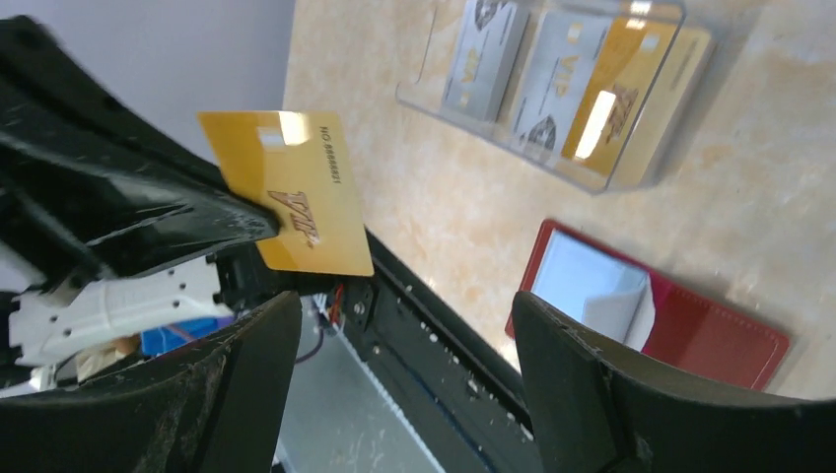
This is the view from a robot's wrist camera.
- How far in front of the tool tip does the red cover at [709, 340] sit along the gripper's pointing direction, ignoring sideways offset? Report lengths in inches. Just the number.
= 1.2
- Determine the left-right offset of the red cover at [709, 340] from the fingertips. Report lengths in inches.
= right by 6.7
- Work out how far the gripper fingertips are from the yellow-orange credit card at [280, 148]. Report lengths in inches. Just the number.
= 2.9
